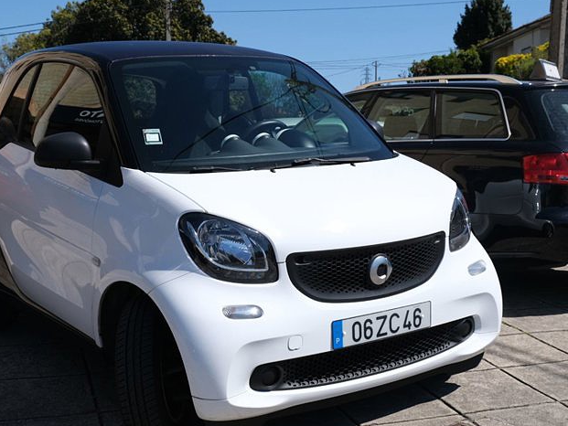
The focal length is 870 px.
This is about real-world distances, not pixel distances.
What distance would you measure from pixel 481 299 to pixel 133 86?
1871 millimetres

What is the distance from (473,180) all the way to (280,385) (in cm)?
320

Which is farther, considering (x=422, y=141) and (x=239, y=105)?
(x=422, y=141)

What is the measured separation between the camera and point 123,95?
4.02 m

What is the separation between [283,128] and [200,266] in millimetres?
1215

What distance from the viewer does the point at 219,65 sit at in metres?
4.45

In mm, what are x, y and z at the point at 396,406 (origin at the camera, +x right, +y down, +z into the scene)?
(516, 889, 4011)

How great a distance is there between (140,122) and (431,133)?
3.28 meters

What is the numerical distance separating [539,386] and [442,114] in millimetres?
2863

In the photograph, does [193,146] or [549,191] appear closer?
[193,146]

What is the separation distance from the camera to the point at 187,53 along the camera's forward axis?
4.43 m

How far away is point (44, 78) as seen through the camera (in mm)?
4668

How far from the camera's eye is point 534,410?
3968 mm

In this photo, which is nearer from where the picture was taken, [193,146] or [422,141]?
[193,146]

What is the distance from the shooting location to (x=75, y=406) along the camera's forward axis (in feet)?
13.1

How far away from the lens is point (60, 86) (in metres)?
4.51

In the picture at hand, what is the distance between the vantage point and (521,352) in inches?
193

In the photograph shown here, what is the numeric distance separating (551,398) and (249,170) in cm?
180

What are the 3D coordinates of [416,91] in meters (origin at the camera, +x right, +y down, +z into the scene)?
(1.06, -0.97, 7.01)

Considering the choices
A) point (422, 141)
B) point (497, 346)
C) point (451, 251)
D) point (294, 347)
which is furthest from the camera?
point (422, 141)

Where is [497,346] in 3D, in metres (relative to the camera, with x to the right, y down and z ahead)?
(1.22, 0.77, 5.04)

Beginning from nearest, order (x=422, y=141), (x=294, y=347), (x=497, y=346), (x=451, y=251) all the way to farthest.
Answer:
(x=294, y=347), (x=451, y=251), (x=497, y=346), (x=422, y=141)

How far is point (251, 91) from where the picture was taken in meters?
4.48
